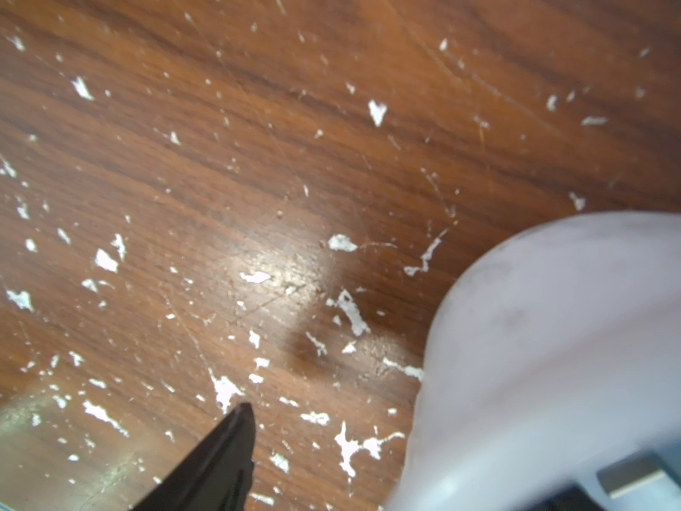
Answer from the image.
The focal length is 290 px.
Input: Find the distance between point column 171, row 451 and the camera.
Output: 5.7 inches
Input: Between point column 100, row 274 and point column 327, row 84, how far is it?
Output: 4.5 inches
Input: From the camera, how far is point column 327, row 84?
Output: 3.1 inches
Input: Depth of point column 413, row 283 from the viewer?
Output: 3.5 inches
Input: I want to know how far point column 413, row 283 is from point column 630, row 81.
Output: 2.6 inches
